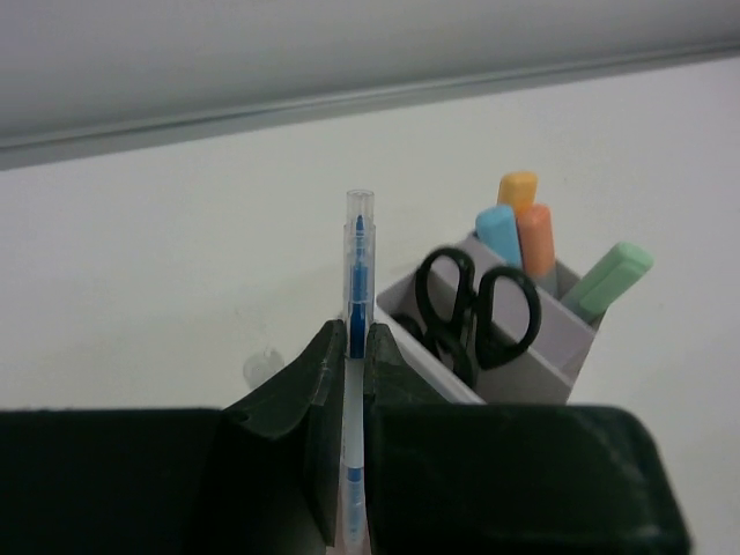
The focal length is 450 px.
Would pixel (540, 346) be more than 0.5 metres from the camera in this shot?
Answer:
No
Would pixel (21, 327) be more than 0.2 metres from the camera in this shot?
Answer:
Yes
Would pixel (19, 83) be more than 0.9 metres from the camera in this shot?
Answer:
No
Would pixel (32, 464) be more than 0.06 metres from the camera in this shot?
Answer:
No
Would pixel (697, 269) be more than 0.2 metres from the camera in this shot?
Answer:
Yes
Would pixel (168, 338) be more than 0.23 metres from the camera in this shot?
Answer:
Yes
